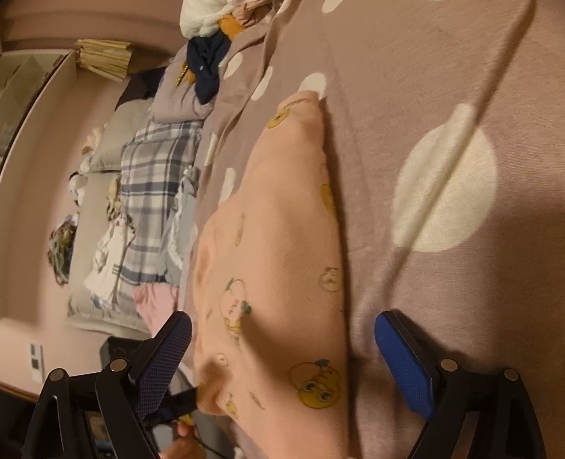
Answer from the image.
(1) how far away is the surface at (340, 167) from the camera in this shot
Answer in centimetres.
Solution: 15.0 centimeters.
(2) how far away is the surface at (435, 186) from the camera in this shot
Answer in centimetres.
Solution: 9.0 centimeters.
(3) how far away is the surface at (210, 125) from the camera in this shot
Answer in centimetres.
Solution: 68.0 centimeters.
